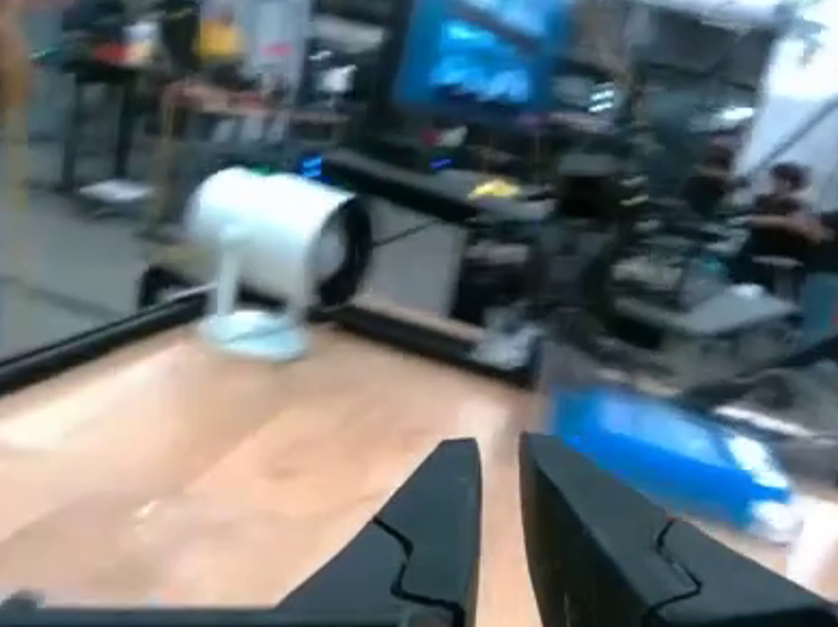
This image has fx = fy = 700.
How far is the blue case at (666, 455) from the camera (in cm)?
57.5
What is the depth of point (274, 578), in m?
0.390
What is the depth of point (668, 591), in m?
0.060
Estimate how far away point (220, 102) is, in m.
4.083
